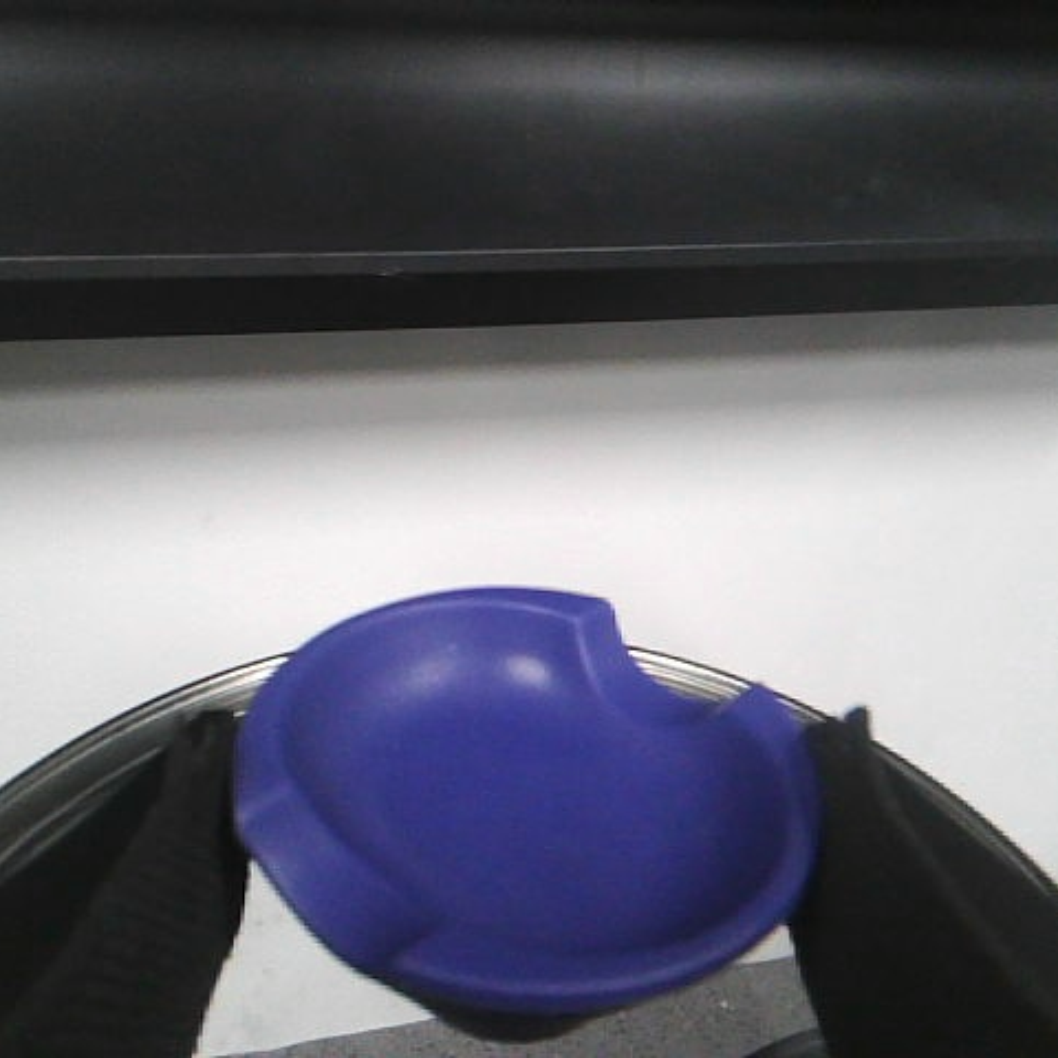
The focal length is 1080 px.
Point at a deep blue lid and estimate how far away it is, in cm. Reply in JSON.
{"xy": [510, 825], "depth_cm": 11.3}
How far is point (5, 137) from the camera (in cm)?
29.0
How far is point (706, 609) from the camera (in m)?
0.435
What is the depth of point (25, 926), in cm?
7.4
